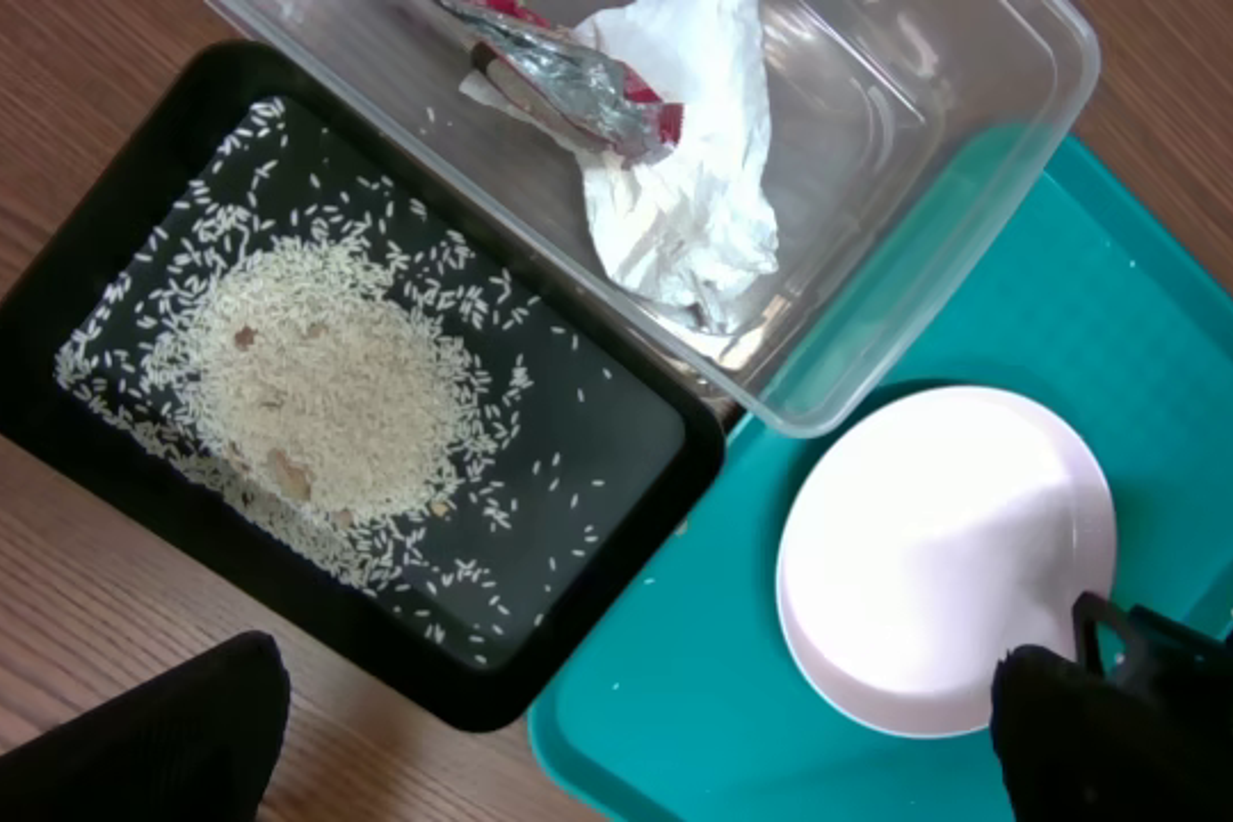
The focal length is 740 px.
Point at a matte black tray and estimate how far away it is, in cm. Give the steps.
Location: (608, 434)
Endpoints: (86, 200), (604, 609)
Size in pixels = √((604 − 86)² + (609 − 200)²) = 660 px
Physical size ≈ 29.6 cm
Distance from the camera = focal length × physical size / size in pixels = 740 × 29.6 / 660 = 33.2 cm
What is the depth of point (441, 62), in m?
0.325
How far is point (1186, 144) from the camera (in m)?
0.387
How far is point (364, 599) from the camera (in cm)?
35.9
